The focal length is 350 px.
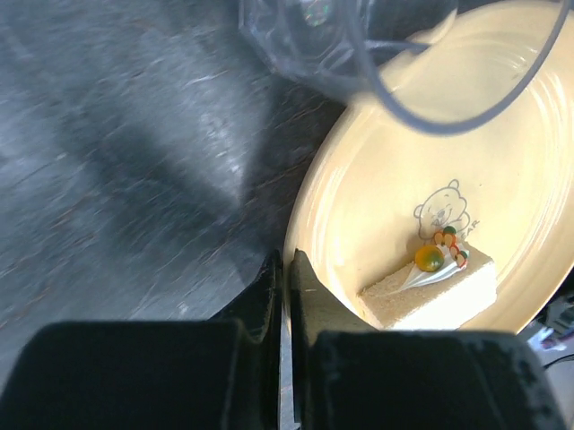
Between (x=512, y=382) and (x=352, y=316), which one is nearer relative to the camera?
(x=512, y=382)

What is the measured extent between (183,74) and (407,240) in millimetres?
130

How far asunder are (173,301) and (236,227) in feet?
0.13

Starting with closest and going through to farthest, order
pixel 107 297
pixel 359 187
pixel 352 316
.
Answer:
pixel 352 316 → pixel 107 297 → pixel 359 187

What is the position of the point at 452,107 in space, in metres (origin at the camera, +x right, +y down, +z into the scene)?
(0.073, -0.050, 0.160)

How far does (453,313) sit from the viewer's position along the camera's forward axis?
175mm

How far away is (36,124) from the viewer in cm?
10.1

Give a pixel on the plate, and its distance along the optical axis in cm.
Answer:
[421,153], 16.4 cm

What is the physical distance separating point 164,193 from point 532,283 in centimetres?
23.2

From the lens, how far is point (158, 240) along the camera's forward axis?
130 mm

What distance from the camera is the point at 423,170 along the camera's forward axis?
16.9 centimetres

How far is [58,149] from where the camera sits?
0.10 meters

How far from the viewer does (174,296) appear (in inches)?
5.56

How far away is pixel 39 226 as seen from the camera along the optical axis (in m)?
0.11

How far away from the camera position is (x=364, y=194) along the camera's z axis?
157 millimetres

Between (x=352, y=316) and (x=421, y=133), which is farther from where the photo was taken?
(x=421, y=133)

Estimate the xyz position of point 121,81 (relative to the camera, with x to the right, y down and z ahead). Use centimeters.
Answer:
(-5.2, -4.1, 10.6)

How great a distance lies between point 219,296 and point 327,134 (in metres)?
0.08
